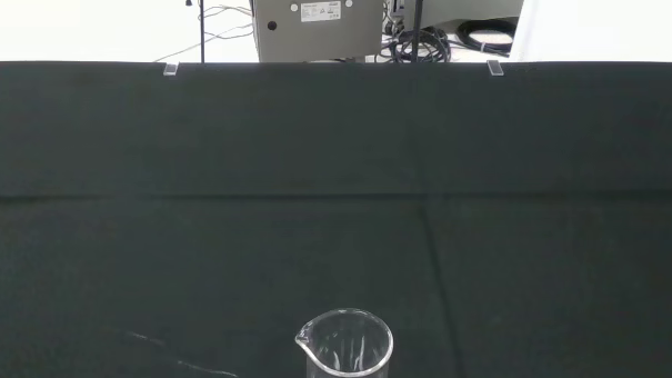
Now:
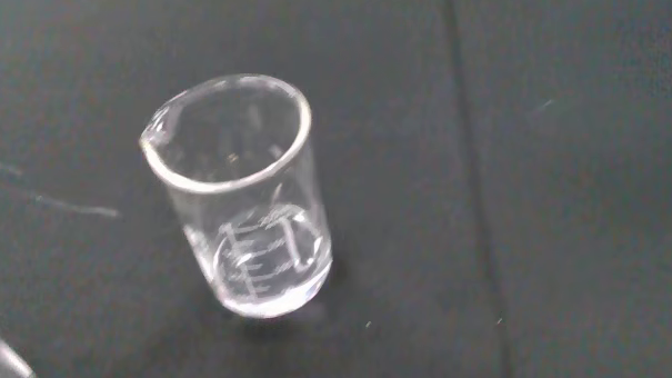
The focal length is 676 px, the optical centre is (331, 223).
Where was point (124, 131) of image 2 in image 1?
[232, 320]
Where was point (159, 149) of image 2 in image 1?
[308, 347]
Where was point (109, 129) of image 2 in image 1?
[220, 315]
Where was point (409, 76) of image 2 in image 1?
[412, 291]
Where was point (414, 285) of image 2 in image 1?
out of view
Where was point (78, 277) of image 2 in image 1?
out of view
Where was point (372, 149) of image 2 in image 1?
[396, 339]
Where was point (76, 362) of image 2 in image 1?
out of view
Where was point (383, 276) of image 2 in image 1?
out of view
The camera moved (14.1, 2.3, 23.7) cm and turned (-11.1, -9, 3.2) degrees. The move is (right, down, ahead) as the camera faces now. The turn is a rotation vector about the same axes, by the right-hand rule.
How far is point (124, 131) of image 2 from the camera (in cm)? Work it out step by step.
Same point in image 1: (232, 320)
Lens distortion: small
With the camera's turn undone = (232, 320) rotated by (11.1, 9, -3.2) degrees = (341, 190)
Disparity in x = 341 - 124 = 217 px
Pixels from centre = 341 - 331 = 10 px
Depth = (focal length * move right - pixels from centre * move ahead) / disparity = (676 * 14.1 - 10 * 23.7) / 217 = (9531.6 - 237) / 217 = 9294.6 / 217 = 42.8 cm
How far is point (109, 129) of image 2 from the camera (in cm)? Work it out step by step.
Same point in image 1: (220, 315)
Lens distortion: small
With the camera's turn undone = (220, 315) rotated by (11.1, 9, -3.2) degrees = (329, 186)
Disparity in x = 329 - 109 = 220 px
Pixels from centre = 329 - 331 = -2 px
Depth = (focal length * move right - pixels from centre * move ahead) / disparity = (676 * 14.1 - (-2) * 23.7) / 220 = (9531.6 - (-47.4)) / 220 = 9579 / 220 = 43.5 cm
